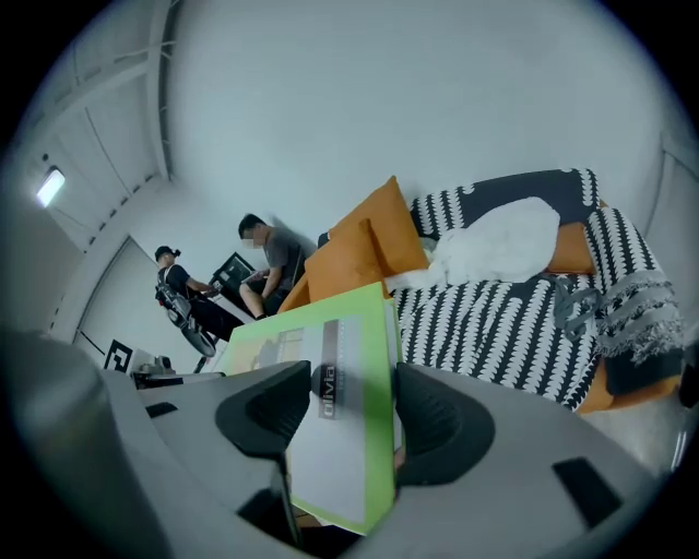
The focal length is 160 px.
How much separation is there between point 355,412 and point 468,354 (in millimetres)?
476

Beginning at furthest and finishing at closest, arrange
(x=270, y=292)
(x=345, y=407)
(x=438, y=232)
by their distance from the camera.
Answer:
(x=270, y=292), (x=438, y=232), (x=345, y=407)

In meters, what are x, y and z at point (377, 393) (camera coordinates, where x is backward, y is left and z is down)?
(-0.079, -0.013, 0.059)

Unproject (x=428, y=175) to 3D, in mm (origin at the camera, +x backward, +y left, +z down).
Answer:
(-557, -302, -435)

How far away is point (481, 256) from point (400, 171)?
1.530 ft

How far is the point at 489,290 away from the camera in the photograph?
0.451 metres

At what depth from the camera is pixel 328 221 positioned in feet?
3.481

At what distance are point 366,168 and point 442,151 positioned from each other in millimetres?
337

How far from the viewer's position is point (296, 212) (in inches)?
44.70

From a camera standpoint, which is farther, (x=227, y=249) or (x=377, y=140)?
(x=227, y=249)

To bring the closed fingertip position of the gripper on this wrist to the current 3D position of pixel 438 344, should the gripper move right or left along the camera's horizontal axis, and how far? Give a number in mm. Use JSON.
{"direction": "right", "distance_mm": 278}

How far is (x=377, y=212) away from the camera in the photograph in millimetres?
636

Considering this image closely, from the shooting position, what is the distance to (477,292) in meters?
0.490

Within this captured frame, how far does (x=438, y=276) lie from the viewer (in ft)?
1.956

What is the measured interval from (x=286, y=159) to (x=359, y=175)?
1.581 feet

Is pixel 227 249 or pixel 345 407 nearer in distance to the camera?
pixel 345 407

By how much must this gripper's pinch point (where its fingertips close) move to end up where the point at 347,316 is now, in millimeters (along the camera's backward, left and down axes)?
(-1, -4, -32)

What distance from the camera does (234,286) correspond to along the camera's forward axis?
1.810m

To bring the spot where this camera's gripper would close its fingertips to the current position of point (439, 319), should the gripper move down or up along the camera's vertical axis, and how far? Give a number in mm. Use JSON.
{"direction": "down", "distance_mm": 69}

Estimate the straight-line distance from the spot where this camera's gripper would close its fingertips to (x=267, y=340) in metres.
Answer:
0.073

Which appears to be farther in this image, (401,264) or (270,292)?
(270,292)

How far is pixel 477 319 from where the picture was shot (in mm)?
435

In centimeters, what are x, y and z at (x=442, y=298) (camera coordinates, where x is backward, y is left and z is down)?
(-55.2, -32.4, 5.3)

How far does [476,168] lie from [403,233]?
1.217 feet

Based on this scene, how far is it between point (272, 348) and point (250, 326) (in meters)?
0.051

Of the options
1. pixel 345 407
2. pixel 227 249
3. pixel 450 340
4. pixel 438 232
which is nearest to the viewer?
pixel 345 407

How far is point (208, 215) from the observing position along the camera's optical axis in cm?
208.7
